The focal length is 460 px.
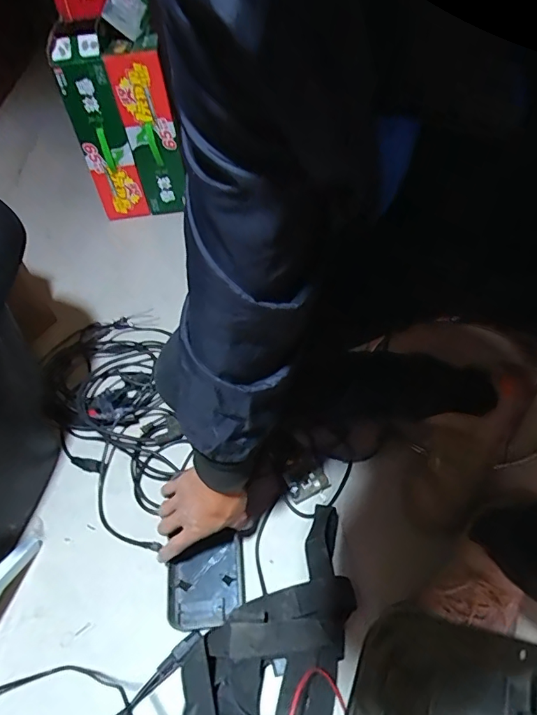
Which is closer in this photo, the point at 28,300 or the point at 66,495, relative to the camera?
the point at 66,495

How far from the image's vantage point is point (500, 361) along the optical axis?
687mm

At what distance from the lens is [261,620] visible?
1.814 ft

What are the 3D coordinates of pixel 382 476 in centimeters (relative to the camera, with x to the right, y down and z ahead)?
(18.1, 18.9, 73.2)

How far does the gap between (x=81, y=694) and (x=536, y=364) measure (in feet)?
2.538

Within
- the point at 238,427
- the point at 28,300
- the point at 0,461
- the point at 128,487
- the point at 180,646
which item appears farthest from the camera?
the point at 28,300

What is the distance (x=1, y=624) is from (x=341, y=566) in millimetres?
480

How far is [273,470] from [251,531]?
0.097 meters

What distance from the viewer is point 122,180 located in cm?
122.5

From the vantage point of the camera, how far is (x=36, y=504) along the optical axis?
76.6 cm

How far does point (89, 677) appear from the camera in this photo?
599 millimetres

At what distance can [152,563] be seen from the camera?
0.664 m

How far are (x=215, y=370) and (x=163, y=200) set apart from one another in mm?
1011

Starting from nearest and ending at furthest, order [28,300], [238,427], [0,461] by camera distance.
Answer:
1. [238,427]
2. [0,461]
3. [28,300]

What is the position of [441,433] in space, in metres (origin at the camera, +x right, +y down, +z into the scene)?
(0.245, 0.107, 0.657)

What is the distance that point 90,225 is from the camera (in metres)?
1.392

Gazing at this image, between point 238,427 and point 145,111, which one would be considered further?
point 145,111

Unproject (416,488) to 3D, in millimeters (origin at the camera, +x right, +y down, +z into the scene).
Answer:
(225, 199, 703)

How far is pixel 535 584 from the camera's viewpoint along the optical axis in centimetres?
43.4

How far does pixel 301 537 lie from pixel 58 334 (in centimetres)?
71.5

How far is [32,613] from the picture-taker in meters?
0.651

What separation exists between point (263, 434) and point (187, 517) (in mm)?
198
